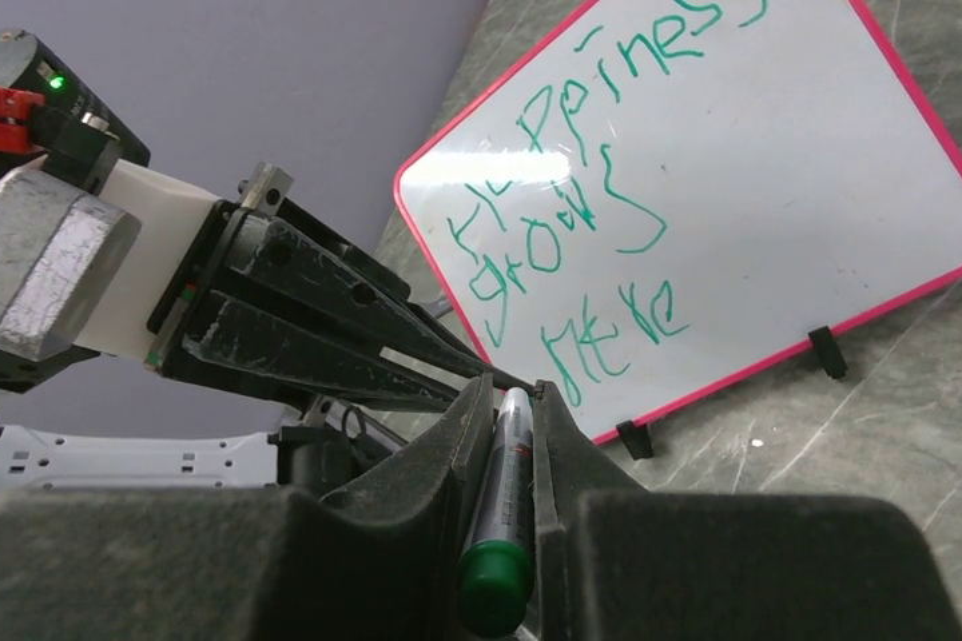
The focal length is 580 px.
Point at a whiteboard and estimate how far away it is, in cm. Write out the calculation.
Location: (698, 192)
Edges: (460, 314), (904, 67)
Apparent span = sqrt((904 - 460)^2 + (314 - 67)^2) = 508 px
True span ≈ 34.5 cm
Distance from the camera = focal length * true span / apparent span = 580 * 34.5 / 508 = 39.4 cm
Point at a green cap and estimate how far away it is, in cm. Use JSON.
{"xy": [496, 574], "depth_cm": 7.5}
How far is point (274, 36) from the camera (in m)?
0.704
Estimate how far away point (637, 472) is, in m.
0.452
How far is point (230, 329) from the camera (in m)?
0.183
